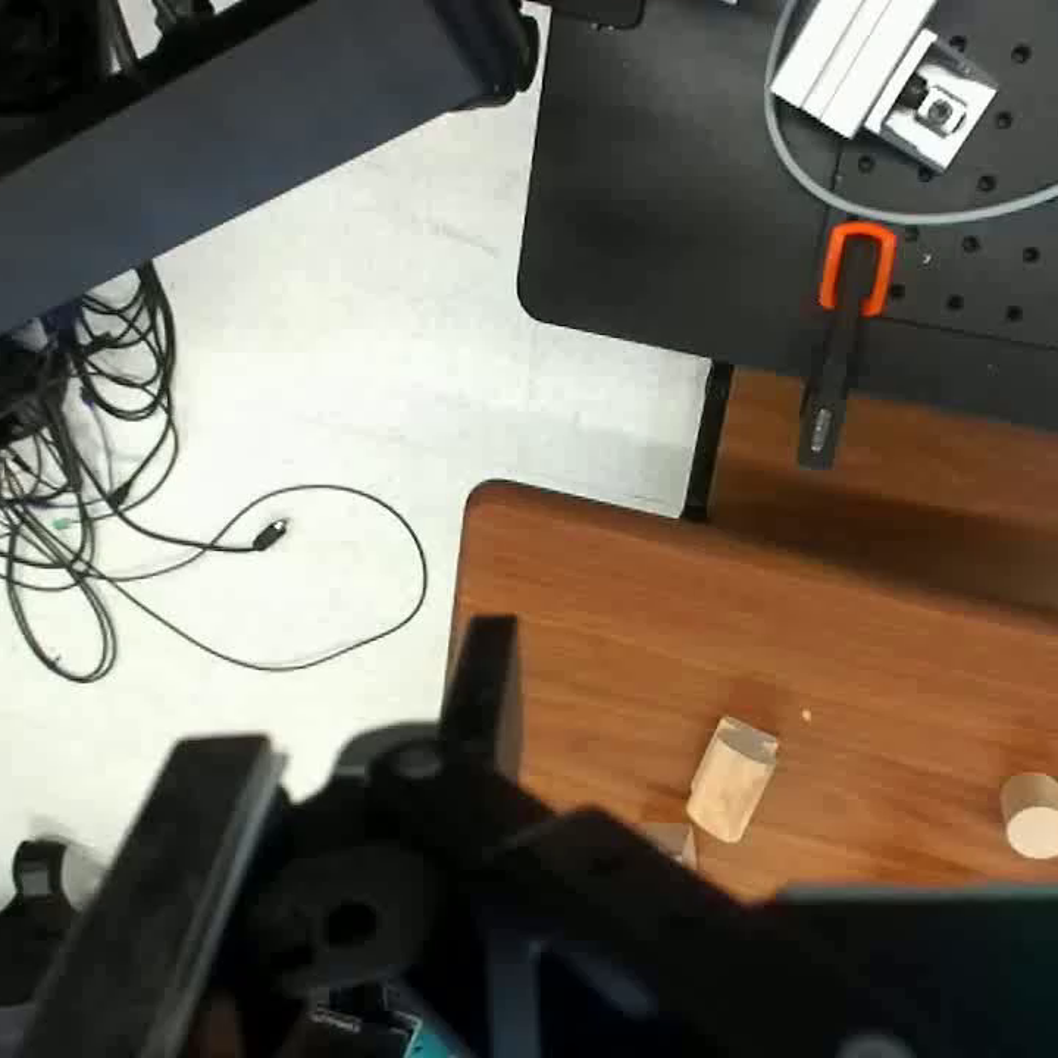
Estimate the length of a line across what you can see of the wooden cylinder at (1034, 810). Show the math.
Real span ≈ 4.0 cm
Edges: (1026, 773), (1045, 859)
Apparent span = sqrt((1045 - 1026)^2 + (859 - 773)^2) = 88 px
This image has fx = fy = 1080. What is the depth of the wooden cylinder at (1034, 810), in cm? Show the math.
Depth = focal length * real span / apparent span = 1080 * 4.0 / 88 = 49.1 cm
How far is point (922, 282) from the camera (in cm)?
47.5
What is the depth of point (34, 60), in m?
1.134
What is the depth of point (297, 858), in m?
0.109
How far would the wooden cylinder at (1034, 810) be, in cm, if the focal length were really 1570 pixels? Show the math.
Depth = focal length * real span / apparent span = 1570 * 4.0 / 88 = 71.4 cm
